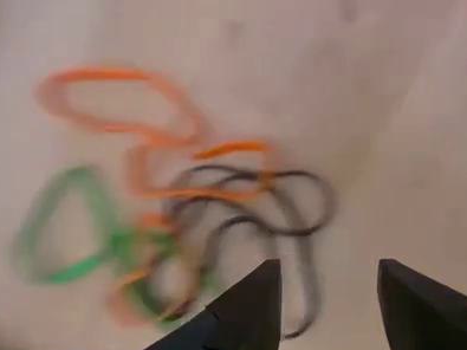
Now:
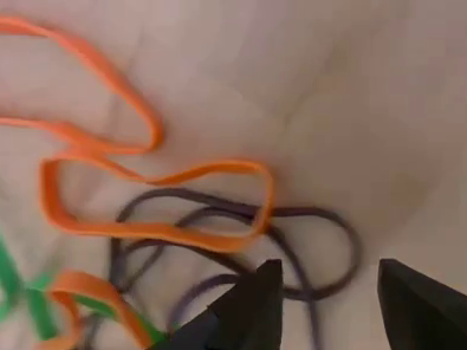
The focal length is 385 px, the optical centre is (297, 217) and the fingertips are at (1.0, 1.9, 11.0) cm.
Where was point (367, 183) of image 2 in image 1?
[329, 152]
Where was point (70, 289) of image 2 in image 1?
[149, 230]
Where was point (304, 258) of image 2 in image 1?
[295, 206]
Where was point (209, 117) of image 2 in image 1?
[231, 117]
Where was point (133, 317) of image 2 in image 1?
[187, 249]
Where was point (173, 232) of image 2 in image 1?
[212, 190]
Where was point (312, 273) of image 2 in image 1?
[301, 217]
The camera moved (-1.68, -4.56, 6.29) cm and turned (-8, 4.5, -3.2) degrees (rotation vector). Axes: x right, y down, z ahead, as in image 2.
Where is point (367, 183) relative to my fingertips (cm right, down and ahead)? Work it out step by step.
In image 1: (329, 152)
Lens distortion: small
Corrected for the turn = (329, 152) rotated by (8, -4.5, 3.2) degrees = (304, 96)
Disparity in y = 96 - 183 = -87 px
Pixels from centre = 96 - 217 = -121 px
Depth = (focal length · move down - pixels from centre · move ahead) / disparity = (385 · (-4.56) - (-121) · 6.29) / (-87) = (-1755.6 - (-761.09)) / (-87) = -994.51 / (-87) = 11.4 cm
Right of the camera = (x - centre x) · depth / focal length = (367 - 297) · 11.4 / 385 = 2.1 cm
Down from the camera = (y - centre y) · depth / focal length = (183 - 217) · 11.4 / 385 = -1.0 cm
From the fingertips = (right, down, depth) - fingertips = (2.1, -1.0, 11.4) - (1.0, 1.9, 11.0) = (1.1, -2.9, 0.4) cm
Would the fingertips close on that exact spot? no
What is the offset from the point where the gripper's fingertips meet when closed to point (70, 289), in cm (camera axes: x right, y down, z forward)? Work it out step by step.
In image 1: (149, 230)
Lens distortion: small
Corrected for the turn = (149, 230) rotated by (8, -4.5, 3.2) degrees = (113, 166)
Disparity in y = 166 - 289 = -123 px
Pixels from centre = 166 - 217 = -51 px
Depth = (focal length · move down - pixels from centre · move ahead) / disparity = (385 · (-4.56) - (-51) · 6.29) / (-123) = (-1755.6 - (-320.79)) / (-123) = -1434.81 / (-123) = 11.7 cm
Right of the camera = (x - centre x) · depth / focal length = (70 - 297) · 11.7 / 385 = -6.9 cm
Down from the camera = (y - centre y) · depth / focal length = (289 - 217) · 11.7 / 385 = 2.2 cm
From the fingertips = (right, down, depth) - fingertips = (-6.9, 2.2, 11.7) - (1.0, 1.9, 11.0) = (-7.9, 0.3, 0.7) cm
Would the fingertips close on that exact spot? no
